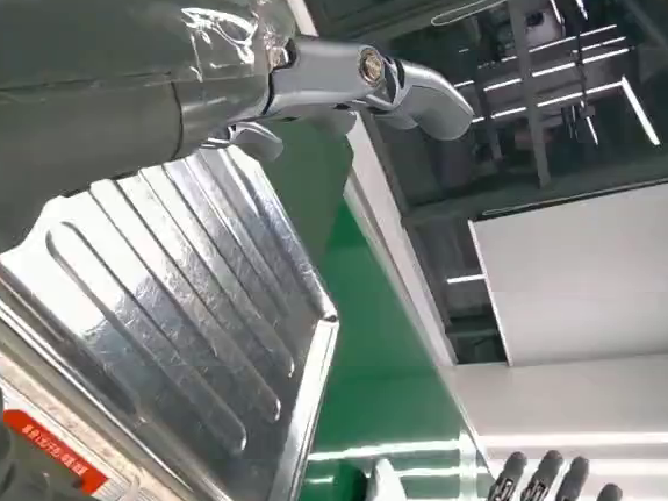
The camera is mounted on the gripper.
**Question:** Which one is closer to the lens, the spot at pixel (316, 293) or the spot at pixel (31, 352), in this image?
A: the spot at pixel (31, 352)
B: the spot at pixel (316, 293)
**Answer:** A

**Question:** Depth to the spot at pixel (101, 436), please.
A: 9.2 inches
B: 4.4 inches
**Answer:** A

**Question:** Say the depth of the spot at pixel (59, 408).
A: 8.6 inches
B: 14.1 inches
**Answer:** A

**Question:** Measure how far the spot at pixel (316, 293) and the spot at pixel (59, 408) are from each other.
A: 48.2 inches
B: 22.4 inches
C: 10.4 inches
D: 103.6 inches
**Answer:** C

